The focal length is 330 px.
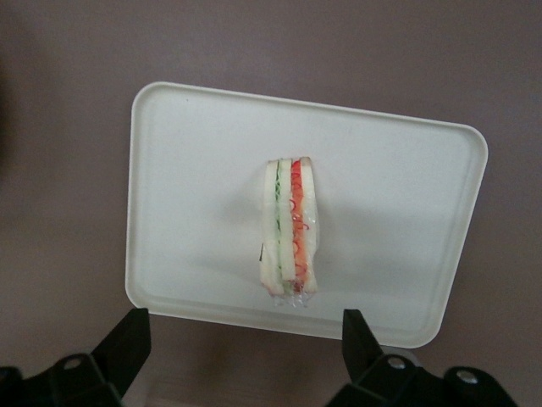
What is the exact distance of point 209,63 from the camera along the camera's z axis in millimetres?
341

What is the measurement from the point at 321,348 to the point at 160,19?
41.6 centimetres

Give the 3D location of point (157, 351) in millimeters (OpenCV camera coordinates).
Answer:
(-149, 184, 419)

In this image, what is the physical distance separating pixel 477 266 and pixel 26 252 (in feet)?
1.759

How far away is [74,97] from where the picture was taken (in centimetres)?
35.3

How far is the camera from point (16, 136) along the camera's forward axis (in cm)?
36.4

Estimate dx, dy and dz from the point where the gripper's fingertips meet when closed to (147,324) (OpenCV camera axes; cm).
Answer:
(-4.9, 0.4, -0.5)

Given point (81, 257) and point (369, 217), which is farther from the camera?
point (81, 257)

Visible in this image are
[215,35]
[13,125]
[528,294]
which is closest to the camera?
[215,35]

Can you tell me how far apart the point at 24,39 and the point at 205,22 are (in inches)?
7.49

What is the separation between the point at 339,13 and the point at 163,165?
9.52 inches

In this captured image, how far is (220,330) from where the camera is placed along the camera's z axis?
0.409 metres

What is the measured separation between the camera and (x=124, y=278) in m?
0.398

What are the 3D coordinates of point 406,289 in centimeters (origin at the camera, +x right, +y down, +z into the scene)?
(15.7, 9.6, 38.7)

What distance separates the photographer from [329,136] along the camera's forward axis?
351mm

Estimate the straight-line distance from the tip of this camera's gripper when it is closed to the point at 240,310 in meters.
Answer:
0.249

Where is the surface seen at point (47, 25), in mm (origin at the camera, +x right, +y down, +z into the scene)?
(-233, -188, 338)

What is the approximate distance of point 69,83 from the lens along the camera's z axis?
13.79 inches

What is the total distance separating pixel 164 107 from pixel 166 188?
88 millimetres

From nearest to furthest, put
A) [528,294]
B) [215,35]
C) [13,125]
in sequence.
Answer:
[215,35] < [13,125] < [528,294]

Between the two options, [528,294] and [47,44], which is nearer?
[47,44]

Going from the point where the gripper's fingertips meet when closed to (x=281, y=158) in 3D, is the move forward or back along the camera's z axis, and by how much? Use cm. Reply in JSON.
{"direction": "forward", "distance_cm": 19.5}

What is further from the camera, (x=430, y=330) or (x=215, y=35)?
(x=430, y=330)

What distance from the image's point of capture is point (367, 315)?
396 millimetres

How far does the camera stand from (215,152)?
359 millimetres

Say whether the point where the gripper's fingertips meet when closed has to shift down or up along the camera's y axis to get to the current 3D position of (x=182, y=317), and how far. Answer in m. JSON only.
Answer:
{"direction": "down", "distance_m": 0.083}

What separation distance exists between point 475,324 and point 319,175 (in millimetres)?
265
